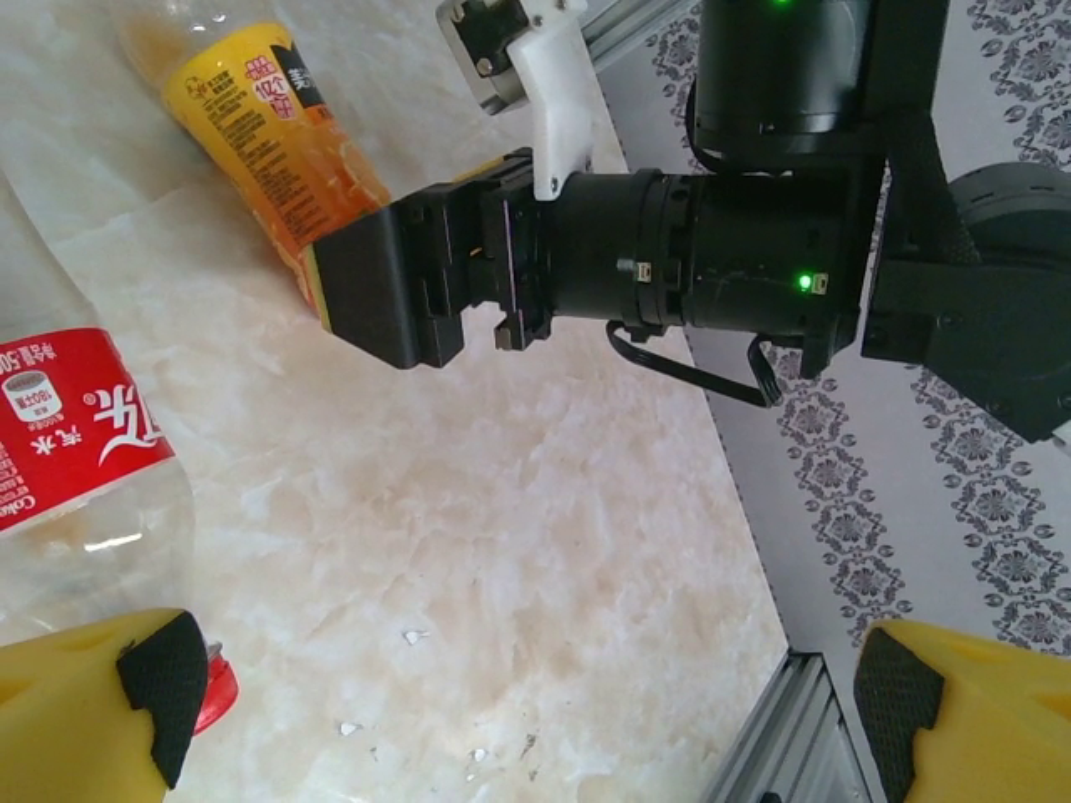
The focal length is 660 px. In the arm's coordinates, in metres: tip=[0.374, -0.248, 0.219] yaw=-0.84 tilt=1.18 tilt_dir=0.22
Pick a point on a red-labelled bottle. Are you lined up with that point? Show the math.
Red-labelled bottle: at (76, 452)
Going straight down, the gripper lands at: (51, 700)
Offset right in the picture ≈ -0.031 m, ignoring height (the point only appears right of the landing spot because of the viewpoint)
Offset up in the picture ≈ 0.059 m
Picture right, in the arm's axes = (cos(yaw), sin(yaw)) = (cos(-0.84), sin(-0.84)) = (0.667, -0.745)
Picture up, in the arm's axes = (-sin(yaw), cos(yaw)) = (0.745, 0.667)
Move = offset right × picture right + offset up × picture up = -0.031 × (0.667, -0.745) + 0.059 × (0.745, 0.667) = (0.023, 0.062) m
Target = tip + move = (0.374, -0.248) + (0.023, 0.062) = (0.397, -0.186) m
Length of the move = √(0.023² + 0.062²) = 0.066 m
Lined up (within 0.02 m)? 0.066 ≥ 0.02, so no
